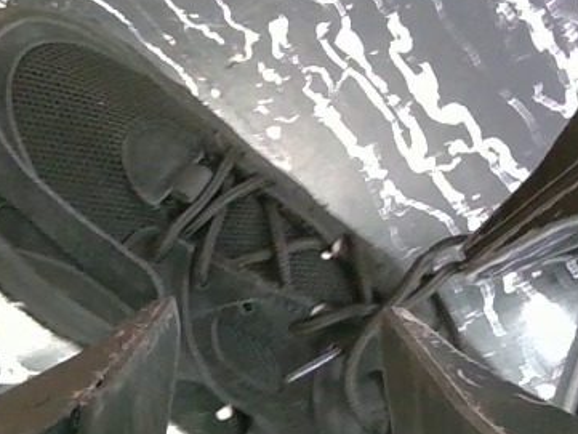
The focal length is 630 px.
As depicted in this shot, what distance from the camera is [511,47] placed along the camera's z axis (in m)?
0.446

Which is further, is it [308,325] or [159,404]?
[308,325]

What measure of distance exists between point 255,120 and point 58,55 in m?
0.127

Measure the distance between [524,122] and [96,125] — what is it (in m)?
0.339

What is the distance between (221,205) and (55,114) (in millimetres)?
57

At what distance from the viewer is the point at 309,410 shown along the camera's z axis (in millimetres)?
197

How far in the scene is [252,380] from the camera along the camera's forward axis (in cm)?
19.8

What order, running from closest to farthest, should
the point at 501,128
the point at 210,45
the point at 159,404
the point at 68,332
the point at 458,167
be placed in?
the point at 159,404, the point at 68,332, the point at 210,45, the point at 458,167, the point at 501,128

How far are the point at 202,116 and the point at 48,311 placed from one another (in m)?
0.089

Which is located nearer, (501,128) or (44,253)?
(44,253)

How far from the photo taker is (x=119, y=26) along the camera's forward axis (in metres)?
0.276

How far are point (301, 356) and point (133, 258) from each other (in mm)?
59

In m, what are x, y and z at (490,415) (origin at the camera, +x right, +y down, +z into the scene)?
(0.027, 0.027, 0.082)

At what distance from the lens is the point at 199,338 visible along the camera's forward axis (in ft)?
0.644

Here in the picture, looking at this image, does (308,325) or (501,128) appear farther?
(501,128)

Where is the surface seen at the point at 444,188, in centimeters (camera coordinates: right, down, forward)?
(9.4, -1.7, 38.0)

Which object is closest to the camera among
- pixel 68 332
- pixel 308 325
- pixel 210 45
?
pixel 308 325

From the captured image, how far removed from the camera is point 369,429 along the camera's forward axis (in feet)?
0.642

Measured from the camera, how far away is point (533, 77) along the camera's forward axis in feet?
1.496

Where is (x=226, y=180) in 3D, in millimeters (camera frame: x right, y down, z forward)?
(-20, -12, 201)

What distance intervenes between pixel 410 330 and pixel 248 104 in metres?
0.205

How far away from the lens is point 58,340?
23.8cm

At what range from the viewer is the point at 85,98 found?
191mm
